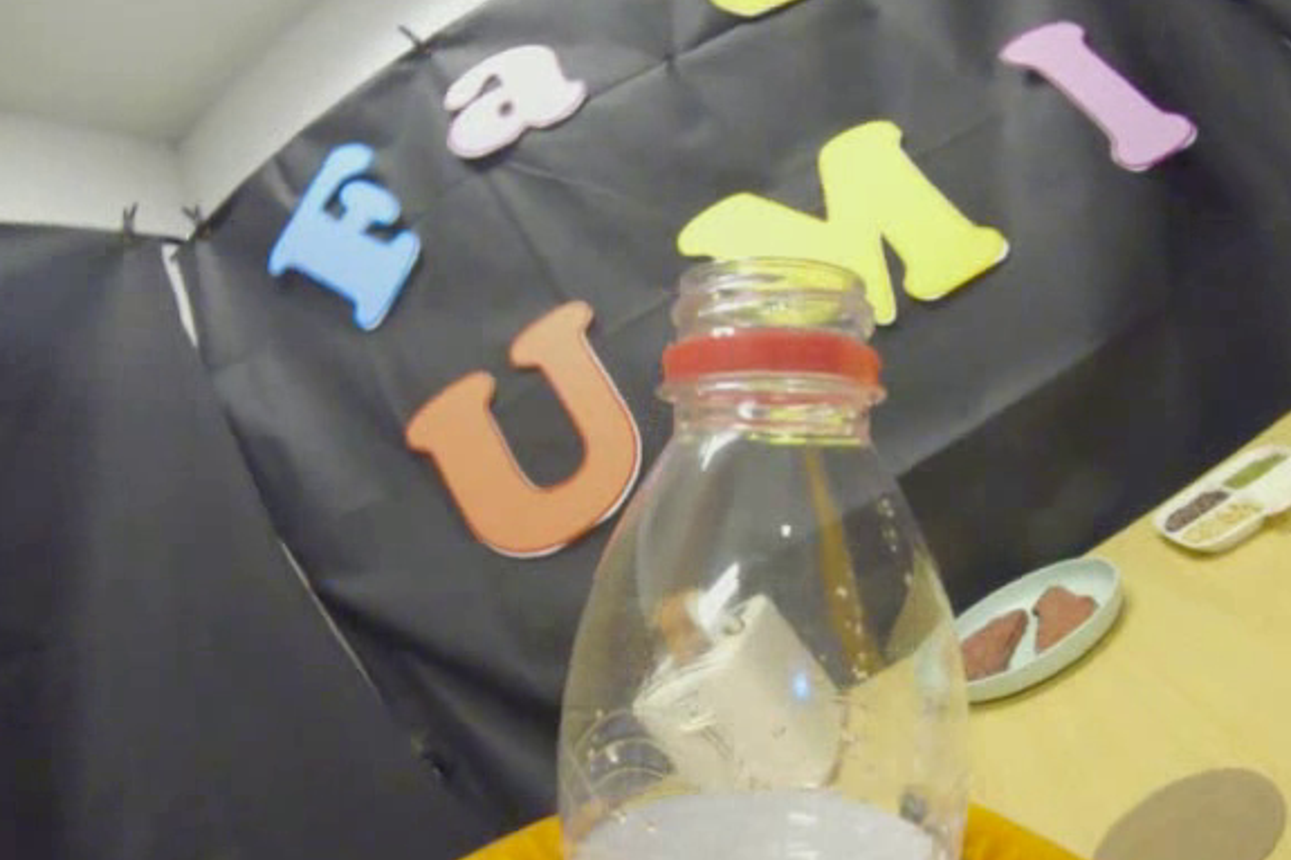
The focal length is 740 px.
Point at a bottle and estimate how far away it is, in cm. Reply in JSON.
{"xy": [760, 755], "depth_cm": 8.6}
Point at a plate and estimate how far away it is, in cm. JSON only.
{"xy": [1087, 575], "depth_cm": 62.7}
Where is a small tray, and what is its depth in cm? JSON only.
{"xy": [1267, 474], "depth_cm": 59.1}
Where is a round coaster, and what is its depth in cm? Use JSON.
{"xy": [1197, 834], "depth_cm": 27.8}
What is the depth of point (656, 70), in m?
0.879
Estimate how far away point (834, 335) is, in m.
0.096
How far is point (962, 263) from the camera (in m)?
0.814
